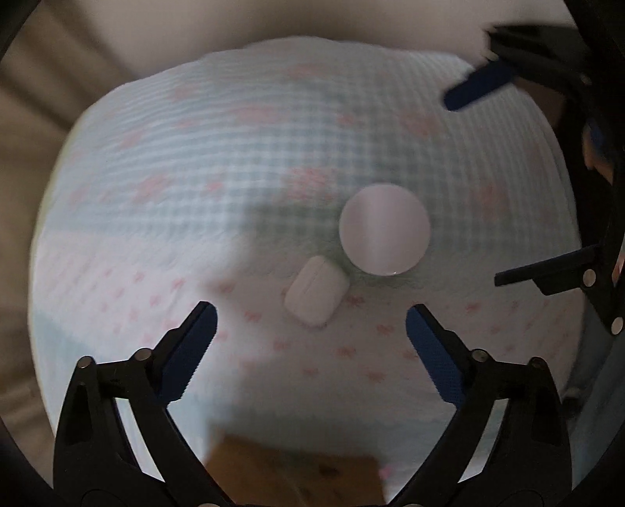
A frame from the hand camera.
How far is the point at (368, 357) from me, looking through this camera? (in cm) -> 19.2 centimetres.
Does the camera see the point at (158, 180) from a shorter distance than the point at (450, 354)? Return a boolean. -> False
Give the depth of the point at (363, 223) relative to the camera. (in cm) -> 16.7 centimetres.
